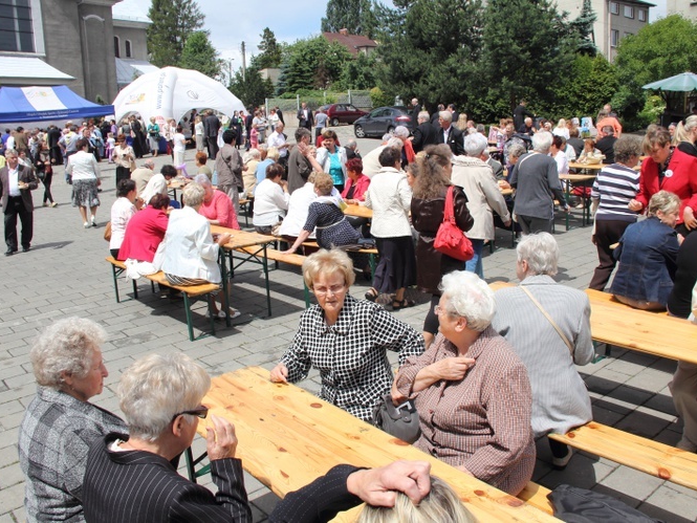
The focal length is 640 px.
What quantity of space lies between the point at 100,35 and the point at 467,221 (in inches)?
1684

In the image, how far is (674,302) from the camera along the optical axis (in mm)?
4539

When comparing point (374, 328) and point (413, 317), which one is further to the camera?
point (413, 317)

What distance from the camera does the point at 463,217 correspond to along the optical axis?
18.8ft

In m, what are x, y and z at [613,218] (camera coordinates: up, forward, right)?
(0.43, 6.25, 2.62)

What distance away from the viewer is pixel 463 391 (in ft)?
9.45

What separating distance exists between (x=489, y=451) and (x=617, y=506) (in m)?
0.56

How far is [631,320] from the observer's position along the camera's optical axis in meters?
4.27

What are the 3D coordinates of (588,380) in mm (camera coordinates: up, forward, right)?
(-963, 5096, 1934)

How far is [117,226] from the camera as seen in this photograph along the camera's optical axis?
310 inches

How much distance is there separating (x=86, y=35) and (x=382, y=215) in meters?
41.4

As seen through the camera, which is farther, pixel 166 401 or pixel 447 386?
pixel 447 386

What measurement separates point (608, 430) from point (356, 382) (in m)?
1.38

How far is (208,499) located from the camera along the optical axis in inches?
81.7

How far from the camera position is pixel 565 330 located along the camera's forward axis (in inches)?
131

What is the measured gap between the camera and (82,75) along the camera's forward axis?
4139 cm

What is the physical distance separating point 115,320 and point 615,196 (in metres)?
5.53

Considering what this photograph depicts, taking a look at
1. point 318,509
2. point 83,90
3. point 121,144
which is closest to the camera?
point 318,509

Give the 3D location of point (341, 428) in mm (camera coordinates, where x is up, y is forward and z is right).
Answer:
(-801, 3068, -35)

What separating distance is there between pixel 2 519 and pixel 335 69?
60690 mm

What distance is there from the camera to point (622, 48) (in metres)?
35.6

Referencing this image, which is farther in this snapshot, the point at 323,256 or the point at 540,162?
the point at 540,162

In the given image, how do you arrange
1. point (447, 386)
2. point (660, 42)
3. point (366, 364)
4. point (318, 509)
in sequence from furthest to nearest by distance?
point (660, 42)
point (366, 364)
point (447, 386)
point (318, 509)
